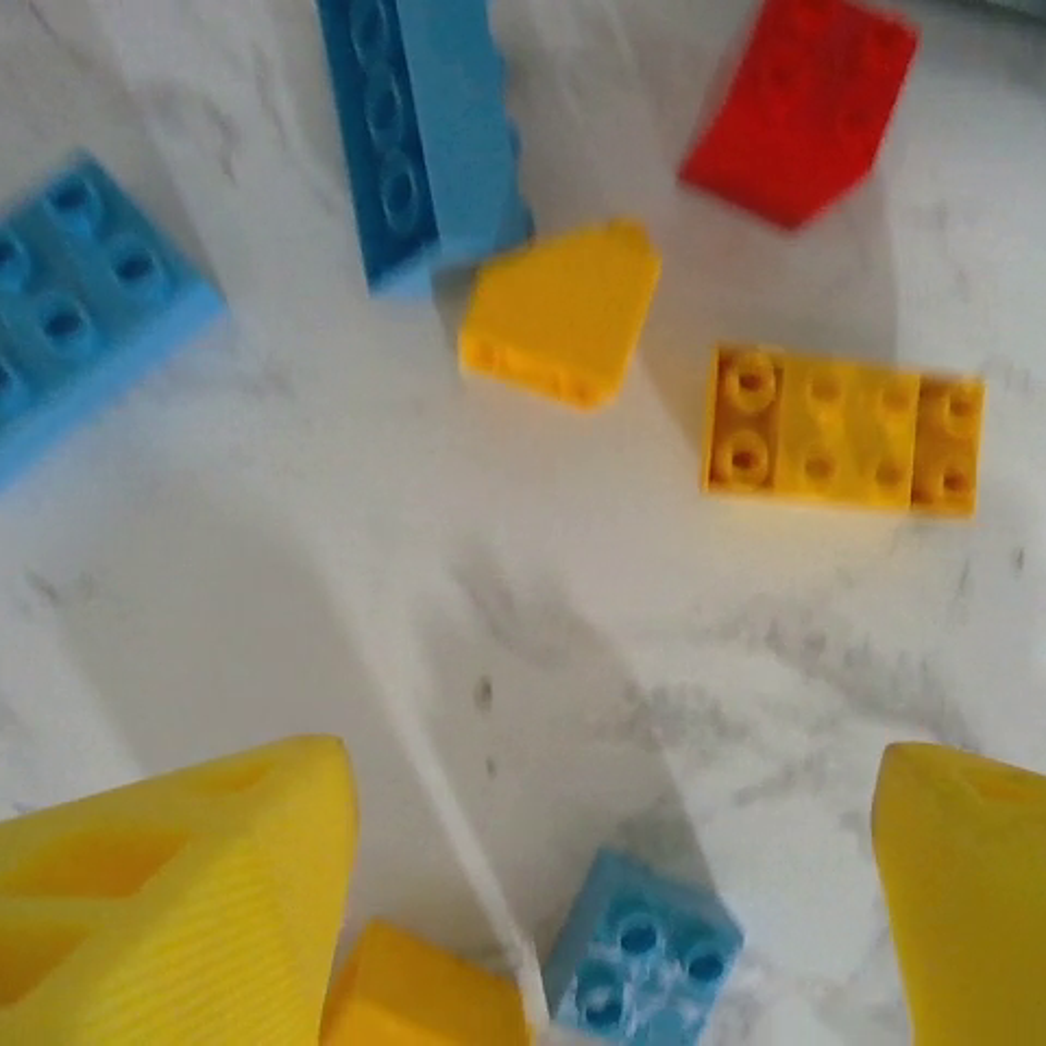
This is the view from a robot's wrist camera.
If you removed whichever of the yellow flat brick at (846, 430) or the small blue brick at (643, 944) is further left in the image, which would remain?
the yellow flat brick
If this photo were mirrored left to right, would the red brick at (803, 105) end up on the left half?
yes
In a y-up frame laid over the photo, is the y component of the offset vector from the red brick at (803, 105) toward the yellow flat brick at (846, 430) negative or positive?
negative
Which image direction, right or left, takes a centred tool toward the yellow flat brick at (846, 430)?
right
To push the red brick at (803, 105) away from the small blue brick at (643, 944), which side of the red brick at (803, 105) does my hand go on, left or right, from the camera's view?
left
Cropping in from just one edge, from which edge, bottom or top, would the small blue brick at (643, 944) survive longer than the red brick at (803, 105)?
top
